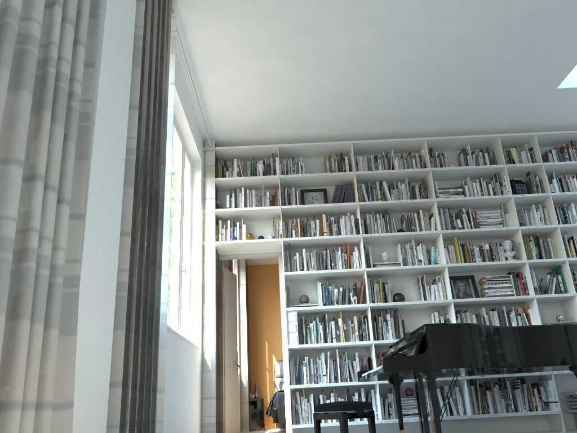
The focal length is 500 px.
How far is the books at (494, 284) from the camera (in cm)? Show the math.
Endpoints: (480, 284), (511, 284)
Actual span ≈ 33.0 cm
Span in pixels = 511 - 480 = 31 px
Distance from the camera = focal length · actual span / span in pixels = 500 · 33.0 / 31 = 532.3 cm
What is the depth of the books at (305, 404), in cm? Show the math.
Endpoints: (303, 389), (305, 423)
Actual span ≈ 33.6 cm
Span in pixels = √((305 - 303)² + (423 - 389)²) = 34 px
Distance from the camera = focal length · actual span / span in pixels = 500 · 33.6 / 34 = 494.1 cm
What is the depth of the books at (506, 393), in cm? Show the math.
Endpoints: (501, 378), (510, 412)
Actual span ≈ 35.0 cm
Span in pixels = √((510 - 501)² + (412 - 378)²) = 35 px
Distance from the camera = focal length · actual span / span in pixels = 500 · 35.0 / 35 = 500.0 cm
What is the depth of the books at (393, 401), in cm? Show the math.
Endpoints: (390, 388), (395, 418)
Actual span ≈ 29.9 cm
Span in pixels = √((395 - 390)² + (418 - 388)²) = 30 px
Distance from the camera = focal length · actual span / span in pixels = 500 · 29.9 / 30 = 498.3 cm
